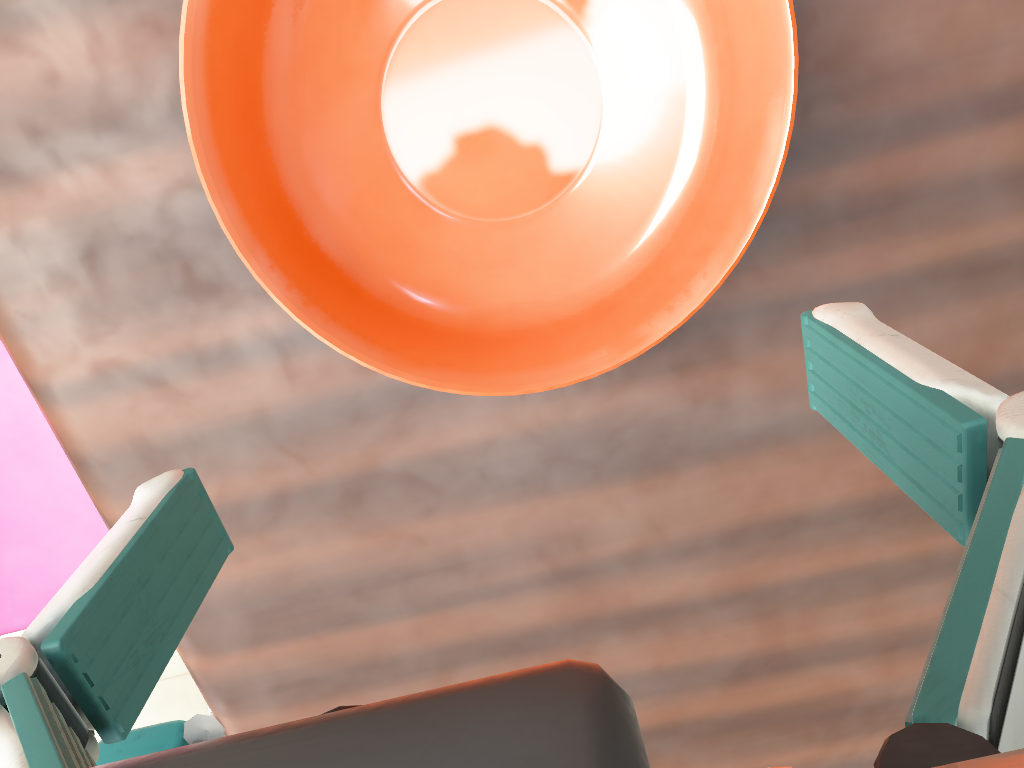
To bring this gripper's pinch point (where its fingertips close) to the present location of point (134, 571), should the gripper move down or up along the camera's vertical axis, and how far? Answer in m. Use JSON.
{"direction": "down", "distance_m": 0.025}

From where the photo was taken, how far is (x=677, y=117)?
0.851 feet

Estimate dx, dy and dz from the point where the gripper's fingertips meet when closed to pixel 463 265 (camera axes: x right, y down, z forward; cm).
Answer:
(-1.6, -5.8, 10.8)

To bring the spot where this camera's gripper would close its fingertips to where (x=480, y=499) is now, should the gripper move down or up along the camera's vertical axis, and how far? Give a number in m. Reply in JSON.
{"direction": "down", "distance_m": 0.042}

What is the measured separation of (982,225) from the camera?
295 mm

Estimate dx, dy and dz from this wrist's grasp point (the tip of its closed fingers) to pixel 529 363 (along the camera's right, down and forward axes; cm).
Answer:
(0.9, -2.0, 9.4)

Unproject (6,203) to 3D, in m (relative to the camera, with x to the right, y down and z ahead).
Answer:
(-0.194, -0.069, 0.277)

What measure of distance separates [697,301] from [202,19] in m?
0.178

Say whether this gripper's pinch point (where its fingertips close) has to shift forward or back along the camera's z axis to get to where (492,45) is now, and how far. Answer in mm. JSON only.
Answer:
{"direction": "forward", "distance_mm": 84}

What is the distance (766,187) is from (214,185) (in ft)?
0.583

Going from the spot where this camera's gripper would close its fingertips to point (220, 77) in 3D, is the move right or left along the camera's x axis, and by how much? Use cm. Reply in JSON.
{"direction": "left", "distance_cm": 8.9}

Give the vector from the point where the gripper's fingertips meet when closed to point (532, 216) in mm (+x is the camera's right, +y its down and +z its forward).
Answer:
(10, -77, 107)

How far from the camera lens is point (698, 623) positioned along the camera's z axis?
0.368 m

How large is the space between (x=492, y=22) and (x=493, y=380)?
0.126 m

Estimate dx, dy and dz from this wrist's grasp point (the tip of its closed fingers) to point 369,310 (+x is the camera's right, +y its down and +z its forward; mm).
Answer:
(-50, -39, 95)

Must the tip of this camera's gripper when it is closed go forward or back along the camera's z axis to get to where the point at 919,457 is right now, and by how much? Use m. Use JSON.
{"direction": "back", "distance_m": 0.047}

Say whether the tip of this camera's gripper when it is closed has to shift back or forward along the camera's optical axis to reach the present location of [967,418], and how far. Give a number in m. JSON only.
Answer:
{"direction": "back", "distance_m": 0.062}

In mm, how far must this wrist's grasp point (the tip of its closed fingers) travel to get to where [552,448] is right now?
156

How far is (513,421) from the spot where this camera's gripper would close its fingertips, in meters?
0.148

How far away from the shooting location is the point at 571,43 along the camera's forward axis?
257 millimetres
